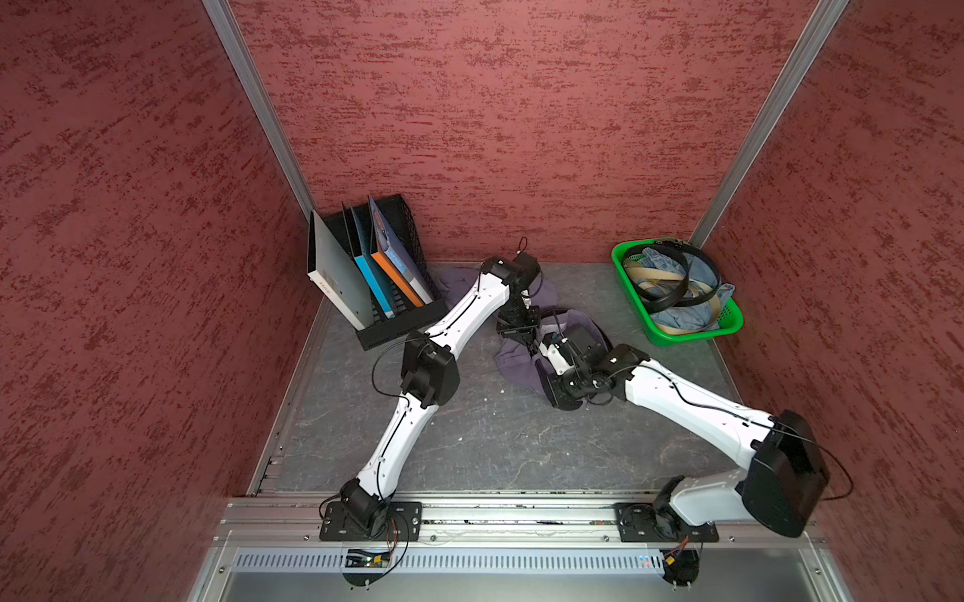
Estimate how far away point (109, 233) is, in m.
0.531
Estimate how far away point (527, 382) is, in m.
0.953
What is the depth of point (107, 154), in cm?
52.9
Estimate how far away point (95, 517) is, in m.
0.516
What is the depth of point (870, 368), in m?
0.653
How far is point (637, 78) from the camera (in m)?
0.812
